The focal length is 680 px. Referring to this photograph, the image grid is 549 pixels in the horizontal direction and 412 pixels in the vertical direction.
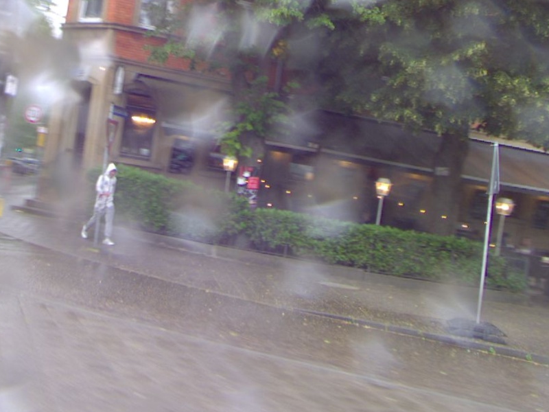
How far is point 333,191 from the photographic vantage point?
22.7 m

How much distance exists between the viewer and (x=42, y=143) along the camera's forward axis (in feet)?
66.5

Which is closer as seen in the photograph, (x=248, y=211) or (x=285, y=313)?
(x=285, y=313)

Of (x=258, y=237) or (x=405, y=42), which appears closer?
(x=405, y=42)

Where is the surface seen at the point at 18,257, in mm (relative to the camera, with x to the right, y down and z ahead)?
(-4417, 883, 11253)

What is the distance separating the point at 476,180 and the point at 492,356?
11.2 metres

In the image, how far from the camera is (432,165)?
21.0 metres

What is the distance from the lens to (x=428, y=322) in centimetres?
1241

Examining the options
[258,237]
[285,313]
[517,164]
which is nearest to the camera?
[285,313]

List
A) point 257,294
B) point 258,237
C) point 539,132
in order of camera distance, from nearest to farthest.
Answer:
point 257,294 < point 539,132 < point 258,237

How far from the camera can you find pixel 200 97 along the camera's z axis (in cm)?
1953

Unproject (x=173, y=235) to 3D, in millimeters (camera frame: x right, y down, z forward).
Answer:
(-2430, 687, 16104)

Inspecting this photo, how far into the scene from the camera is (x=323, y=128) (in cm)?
2097

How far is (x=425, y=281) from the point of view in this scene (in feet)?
53.0

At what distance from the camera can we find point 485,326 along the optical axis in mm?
11583

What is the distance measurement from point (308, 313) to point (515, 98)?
17.3ft

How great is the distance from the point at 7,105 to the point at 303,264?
397 inches

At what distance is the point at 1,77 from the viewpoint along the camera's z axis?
241 inches

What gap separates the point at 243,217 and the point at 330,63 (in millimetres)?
4103

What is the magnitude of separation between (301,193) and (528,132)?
9550 mm

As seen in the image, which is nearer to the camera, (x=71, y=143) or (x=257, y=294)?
(x=257, y=294)

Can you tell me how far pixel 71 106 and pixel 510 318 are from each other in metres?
13.0

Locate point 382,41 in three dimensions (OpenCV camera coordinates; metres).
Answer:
(2.25, -3.40, 15.11)
